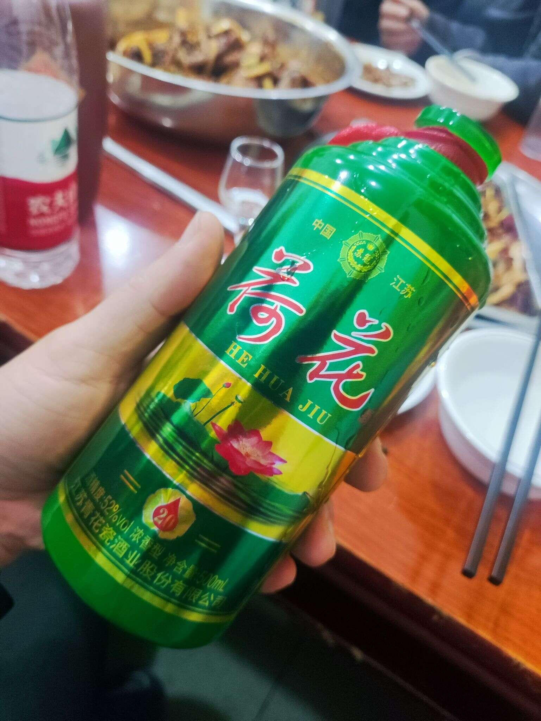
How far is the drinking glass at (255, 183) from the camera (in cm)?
39.3
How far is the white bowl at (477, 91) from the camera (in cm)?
69.0
